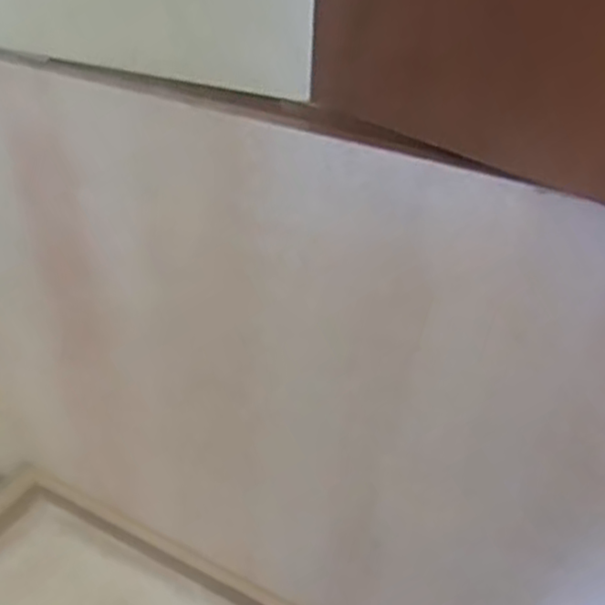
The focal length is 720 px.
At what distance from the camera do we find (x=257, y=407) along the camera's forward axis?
76.9 centimetres

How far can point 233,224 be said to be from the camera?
662mm

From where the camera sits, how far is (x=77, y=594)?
0.978m

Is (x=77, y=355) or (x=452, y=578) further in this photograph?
(x=77, y=355)

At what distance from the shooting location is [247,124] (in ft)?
1.971

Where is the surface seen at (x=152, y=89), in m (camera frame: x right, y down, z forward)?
(-0.128, -0.172, 0.637)

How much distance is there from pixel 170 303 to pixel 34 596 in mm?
549

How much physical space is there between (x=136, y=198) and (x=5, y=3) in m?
0.201

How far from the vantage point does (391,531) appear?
29.28 inches

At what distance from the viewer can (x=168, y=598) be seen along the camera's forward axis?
3.185 ft

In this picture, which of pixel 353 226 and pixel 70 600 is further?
pixel 70 600

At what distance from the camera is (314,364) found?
69.6cm

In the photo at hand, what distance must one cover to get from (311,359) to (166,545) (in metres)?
0.457

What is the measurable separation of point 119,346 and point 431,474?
1.257 feet

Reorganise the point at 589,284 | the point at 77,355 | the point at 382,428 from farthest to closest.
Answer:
the point at 77,355 → the point at 382,428 → the point at 589,284

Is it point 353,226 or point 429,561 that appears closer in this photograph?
point 353,226

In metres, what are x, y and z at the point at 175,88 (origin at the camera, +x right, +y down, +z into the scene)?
(-0.108, -0.170, 0.633)

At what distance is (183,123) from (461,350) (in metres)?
0.297

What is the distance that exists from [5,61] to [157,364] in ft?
1.085

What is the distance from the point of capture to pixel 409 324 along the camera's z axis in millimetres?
626

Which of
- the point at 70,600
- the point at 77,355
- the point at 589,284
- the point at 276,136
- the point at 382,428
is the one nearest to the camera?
the point at 589,284

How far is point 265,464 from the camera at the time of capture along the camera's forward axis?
80.7 centimetres

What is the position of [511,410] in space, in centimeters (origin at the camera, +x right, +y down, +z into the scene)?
(17.3, 9.3, 61.1)
